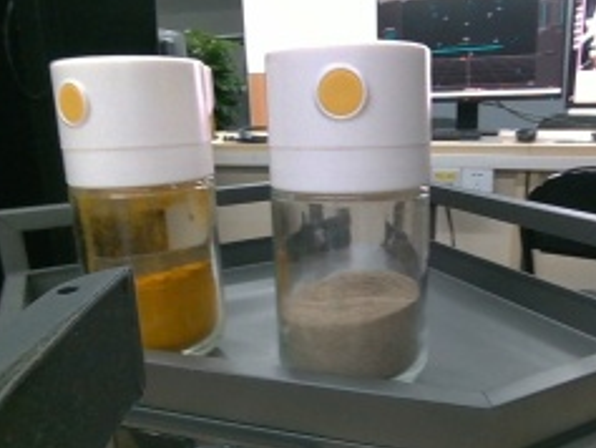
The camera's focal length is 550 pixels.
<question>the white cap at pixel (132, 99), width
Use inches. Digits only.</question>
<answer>2.3</answer>
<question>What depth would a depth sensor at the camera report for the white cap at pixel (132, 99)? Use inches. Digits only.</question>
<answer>8.5</answer>
